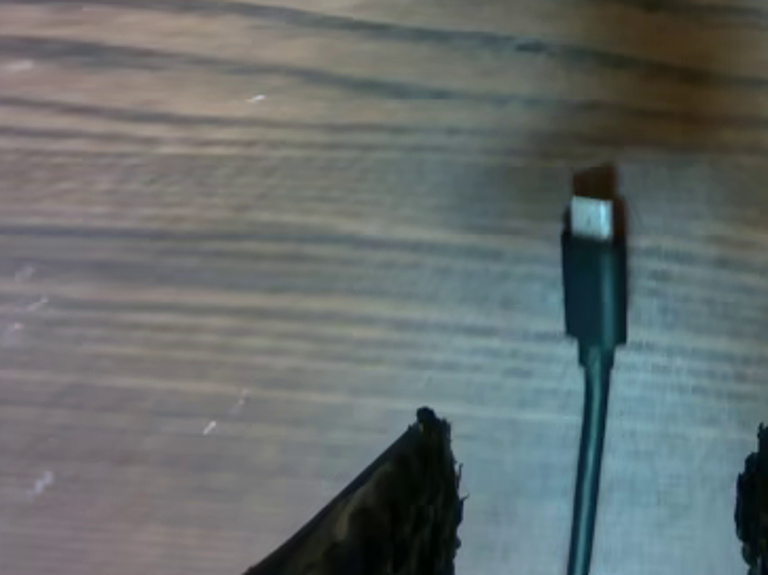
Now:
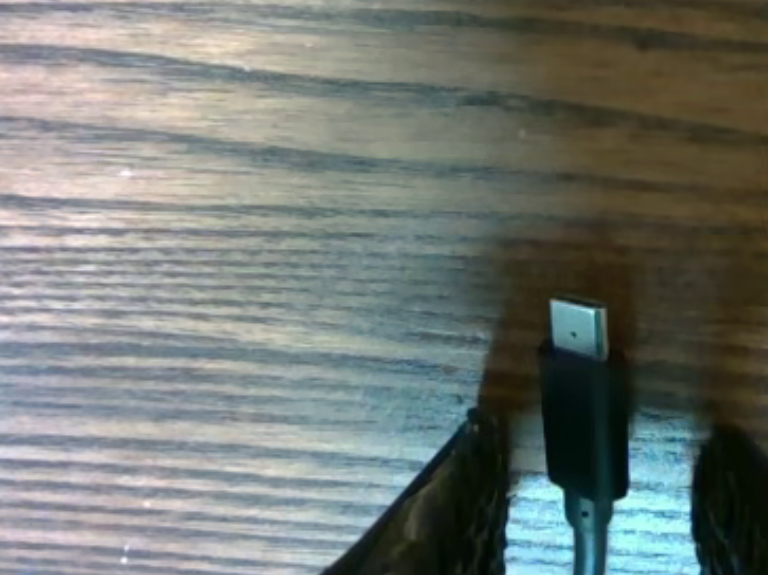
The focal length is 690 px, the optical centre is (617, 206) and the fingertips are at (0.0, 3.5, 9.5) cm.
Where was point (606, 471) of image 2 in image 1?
[615, 327]
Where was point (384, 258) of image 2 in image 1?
[453, 166]
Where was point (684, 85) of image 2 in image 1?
[679, 38]
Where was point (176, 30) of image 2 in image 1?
out of view
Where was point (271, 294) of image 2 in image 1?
[364, 194]
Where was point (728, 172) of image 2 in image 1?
[712, 104]
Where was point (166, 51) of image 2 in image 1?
[293, 5]
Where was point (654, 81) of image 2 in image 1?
[658, 35]
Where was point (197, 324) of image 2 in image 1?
[306, 217]
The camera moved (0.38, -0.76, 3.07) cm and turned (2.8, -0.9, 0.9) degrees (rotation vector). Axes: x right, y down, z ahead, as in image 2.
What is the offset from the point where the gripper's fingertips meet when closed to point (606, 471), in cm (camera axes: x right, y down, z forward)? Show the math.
Match in image 1: (615, 327)
Lens distortion: small
Without the rotation = (615, 327) rotated by (-2.8, 0.9, -0.9) degrees = (628, 362)
Shift in y = 362 − 471 = -109 px
Pixels from centre = 362 − 206 = 156 px
Depth = (focal length × move down − pixels from centre × move ahead) ÷ shift = (690 × (-0.76) − 156 × 3.07) ÷ (-109) = (-524.4 − 478.92) ÷ (-109) = -1003.32 ÷ (-109) = 9.2 cm
Right of the camera = (x − centre x) × depth ÷ focal length = (606 − 617) × 9.2 ÷ 690 = -0.1 cm
Down from the camera = (y − centre y) × depth ÷ focal length = (471 − 206) × 9.2 ÷ 690 = 3.5 cm
Offset = (right, down, depth) − fingertips = (-0.1, 3.5, 9.2) − (0.0, 3.5, 9.5) = (-0.1, 0.0, -0.3) cm
Between the fingers? yes
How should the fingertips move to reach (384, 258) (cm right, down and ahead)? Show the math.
Match in image 1: (453, 166)
Lens distortion: small
Without the rotation = (453, 166) rotated by (-2.8, 0.9, -0.9) degrees = (464, 202)
Shift in x = 464 − 384 = 80 px
Pixels from centre = 464 − 617 = -153 px
Depth = (focal length × move right − pixels from centre × move ahead) ÷ shift = (690 × 0.38 − (-153) × 3.07) ÷ 80 = (262.2 − (-469.71)) ÷ 80 = 731.91 ÷ 80 = 9.1 cm
Right of the camera = (x − centre x) × depth ÷ focal length = (384 − 617) × 9.1 ÷ 690 = -3.1 cm
Down from the camera = (y − centre y) × depth ÷ focal length = (258 − 206) × 9.1 ÷ 690 = 0.7 cm
Offset = (right, down, depth) − fingertips = (-3.1, 0.7, 9.1) − (0.0, 3.5, 9.5) = (-3.1, -2.8, -0.4) cm
Between the fingers? no
